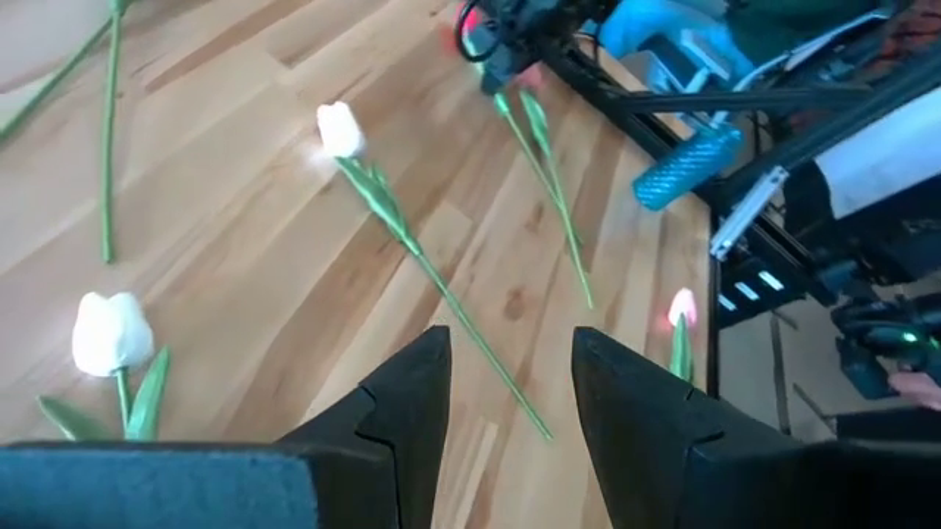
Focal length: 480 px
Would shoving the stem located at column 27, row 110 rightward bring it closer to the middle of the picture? yes
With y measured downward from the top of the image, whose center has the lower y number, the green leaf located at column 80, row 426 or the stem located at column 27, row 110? the stem
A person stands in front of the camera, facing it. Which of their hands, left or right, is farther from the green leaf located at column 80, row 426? left
